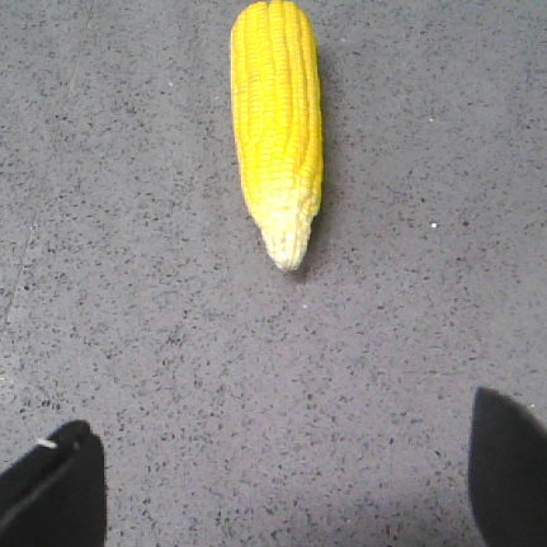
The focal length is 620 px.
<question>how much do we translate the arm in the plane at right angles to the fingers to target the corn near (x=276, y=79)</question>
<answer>left 0.7 cm, then up 5.9 cm</answer>
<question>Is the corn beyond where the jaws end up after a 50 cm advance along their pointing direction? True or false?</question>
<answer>false</answer>
